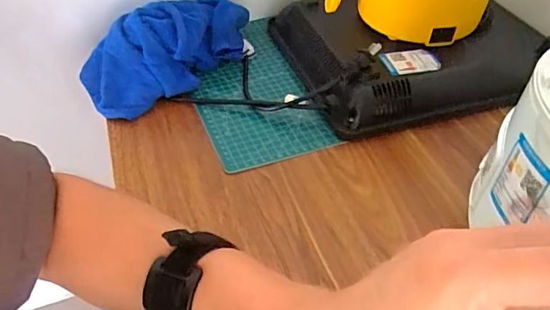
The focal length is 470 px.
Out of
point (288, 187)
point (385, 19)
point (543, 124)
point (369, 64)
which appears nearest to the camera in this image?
point (543, 124)

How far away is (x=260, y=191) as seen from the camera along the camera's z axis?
0.489 metres

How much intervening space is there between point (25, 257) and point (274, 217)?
239 mm

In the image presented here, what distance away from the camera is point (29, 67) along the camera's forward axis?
1.036 metres

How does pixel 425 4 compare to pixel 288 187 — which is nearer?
pixel 288 187

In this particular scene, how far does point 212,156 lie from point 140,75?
0.152 meters

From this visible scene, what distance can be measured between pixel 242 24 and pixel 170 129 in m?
0.203

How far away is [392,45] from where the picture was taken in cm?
59.0

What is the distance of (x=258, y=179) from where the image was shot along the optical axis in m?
0.502

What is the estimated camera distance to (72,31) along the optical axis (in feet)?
3.370

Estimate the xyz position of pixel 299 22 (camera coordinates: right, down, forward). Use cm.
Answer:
(3.5, -19.3, 68.0)

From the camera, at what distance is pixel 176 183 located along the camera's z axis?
1.656ft

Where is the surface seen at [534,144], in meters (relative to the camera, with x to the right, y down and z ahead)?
(0.176, -0.007, 0.331)

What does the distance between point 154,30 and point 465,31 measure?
0.386 metres

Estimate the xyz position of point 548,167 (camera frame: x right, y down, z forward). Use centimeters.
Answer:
(17.8, 0.8, 31.9)

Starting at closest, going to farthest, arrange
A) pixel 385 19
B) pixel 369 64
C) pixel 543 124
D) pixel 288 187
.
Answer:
pixel 543 124 → pixel 288 187 → pixel 369 64 → pixel 385 19

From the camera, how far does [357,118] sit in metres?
0.540

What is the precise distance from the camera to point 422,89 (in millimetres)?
561

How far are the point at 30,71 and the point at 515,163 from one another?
40.27 inches

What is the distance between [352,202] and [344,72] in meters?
0.156

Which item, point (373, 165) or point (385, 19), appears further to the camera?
point (385, 19)

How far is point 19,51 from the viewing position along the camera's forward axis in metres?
1.040

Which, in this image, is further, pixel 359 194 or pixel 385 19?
pixel 385 19
